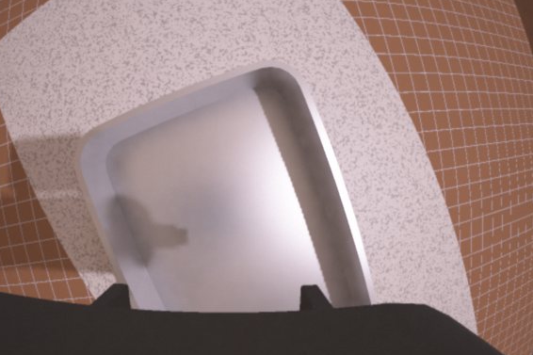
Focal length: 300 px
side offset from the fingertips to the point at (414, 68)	Right: 17.9 centimetres
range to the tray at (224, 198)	23.6 centimetres
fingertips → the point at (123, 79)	19.8 centimetres
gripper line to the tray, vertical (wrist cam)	Up: 3.1 centimetres
